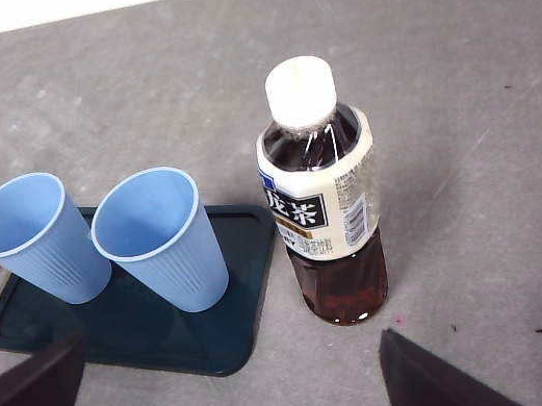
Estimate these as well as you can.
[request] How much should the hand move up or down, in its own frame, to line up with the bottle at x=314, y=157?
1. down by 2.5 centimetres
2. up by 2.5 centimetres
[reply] 2
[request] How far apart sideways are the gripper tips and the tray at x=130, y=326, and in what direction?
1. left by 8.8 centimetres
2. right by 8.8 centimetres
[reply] 1
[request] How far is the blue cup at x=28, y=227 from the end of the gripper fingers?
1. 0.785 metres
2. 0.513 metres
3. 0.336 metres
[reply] 3
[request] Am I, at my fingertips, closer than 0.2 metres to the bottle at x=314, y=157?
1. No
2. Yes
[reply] 2
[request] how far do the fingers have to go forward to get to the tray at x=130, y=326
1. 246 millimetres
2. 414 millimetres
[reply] 1
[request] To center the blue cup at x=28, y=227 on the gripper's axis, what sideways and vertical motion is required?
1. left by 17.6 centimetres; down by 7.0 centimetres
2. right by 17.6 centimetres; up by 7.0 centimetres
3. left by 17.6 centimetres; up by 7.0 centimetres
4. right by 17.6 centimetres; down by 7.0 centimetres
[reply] 1
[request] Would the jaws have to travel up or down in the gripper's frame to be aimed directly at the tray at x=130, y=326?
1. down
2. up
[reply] 1
